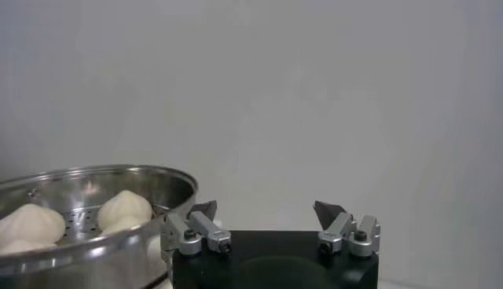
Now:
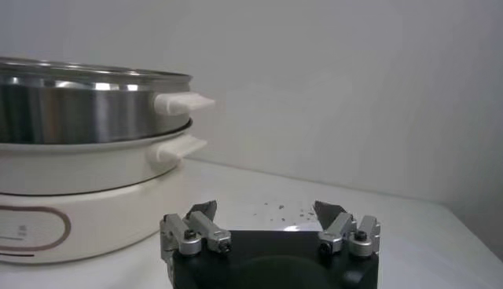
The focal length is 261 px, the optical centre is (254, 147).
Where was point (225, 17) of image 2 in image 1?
[233, 93]
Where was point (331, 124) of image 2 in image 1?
[358, 202]
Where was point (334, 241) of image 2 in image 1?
on the gripper
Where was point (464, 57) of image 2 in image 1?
out of view
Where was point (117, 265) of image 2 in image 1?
out of view
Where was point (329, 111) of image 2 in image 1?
[355, 188]
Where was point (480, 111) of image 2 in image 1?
out of view
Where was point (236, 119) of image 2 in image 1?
[252, 197]
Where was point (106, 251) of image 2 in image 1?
out of view
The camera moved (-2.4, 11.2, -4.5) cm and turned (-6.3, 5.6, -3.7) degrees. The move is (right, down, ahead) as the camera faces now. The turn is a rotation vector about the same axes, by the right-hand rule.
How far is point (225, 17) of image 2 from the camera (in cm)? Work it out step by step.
Same point in image 1: (233, 93)
Lens distortion: small
With the camera's turn undone = (233, 93) rotated by (6.3, -5.6, 3.7) degrees = (211, 59)
Parallax in y = 59 - 17 = 42 px
Pixels from centre = 59 - 147 = -88 px
Depth = (focal length · move down - pixels from centre · move ahead) / parallax = (261 · 11.2 - (-88) · (-4.5)) / 42 = (2923.2 - 396) / 42 = 2527.2 / 42 = 60.2 cm
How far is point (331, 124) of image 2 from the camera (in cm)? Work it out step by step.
Same point in image 1: (358, 202)
Lens distortion: small
With the camera's turn undone = (358, 202) rotated by (6.3, -5.6, 3.7) degrees = (325, 177)
Parallax in y = 177 - 124 = 53 px
Pixels from centre = 177 - 147 = 30 px
Depth = (focal length · move down - pixels from centre · move ahead) / parallax = (261 · 11.2 - 30 · (-4.5)) / 53 = (2923.2 - (-135)) / 53 = 3058.2 / 53 = 57.7 cm
